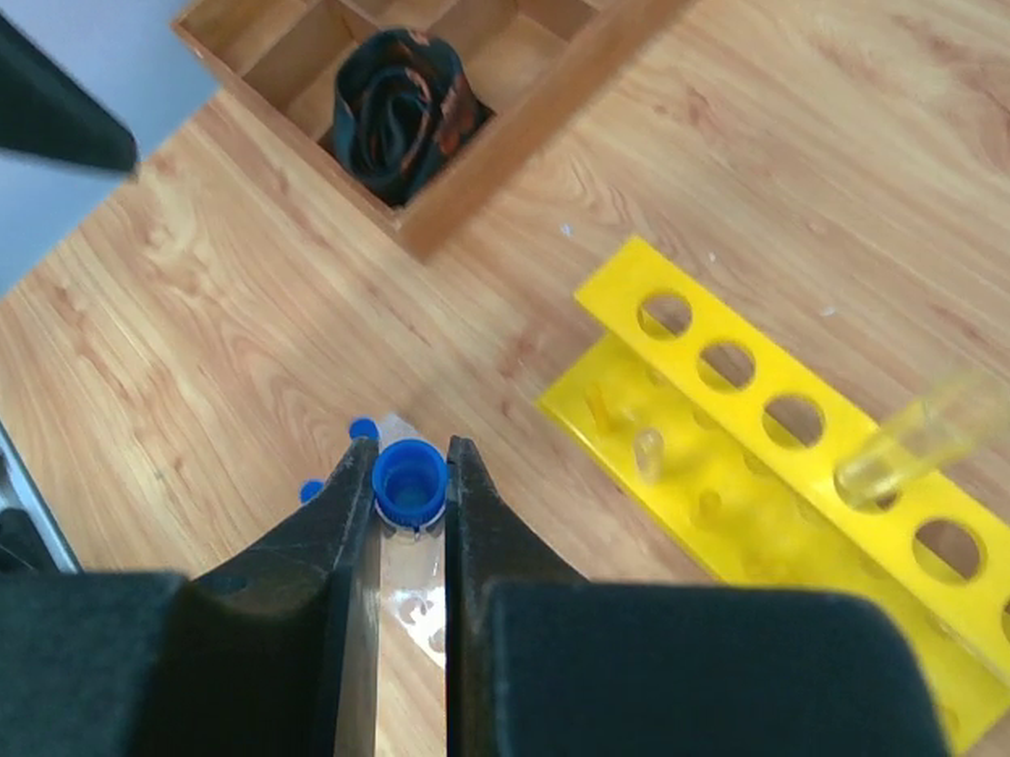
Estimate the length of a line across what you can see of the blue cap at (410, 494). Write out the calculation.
True span ≈ 1.4 cm
Endpoints: (410, 440), (410, 529)
Span in pixels = 529 - 440 = 89 px
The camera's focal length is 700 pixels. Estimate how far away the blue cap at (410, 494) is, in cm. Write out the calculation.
Distance = focal length · true span / span in pixels = 700 · 1.4 / 89 = 11.0 cm
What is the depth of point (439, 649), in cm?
35.5
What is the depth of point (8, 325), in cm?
50.8
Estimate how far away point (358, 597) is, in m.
0.087
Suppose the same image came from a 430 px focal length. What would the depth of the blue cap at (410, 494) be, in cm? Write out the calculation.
Distance = focal length · true span / span in pixels = 430 · 1.4 / 89 = 6.8 cm
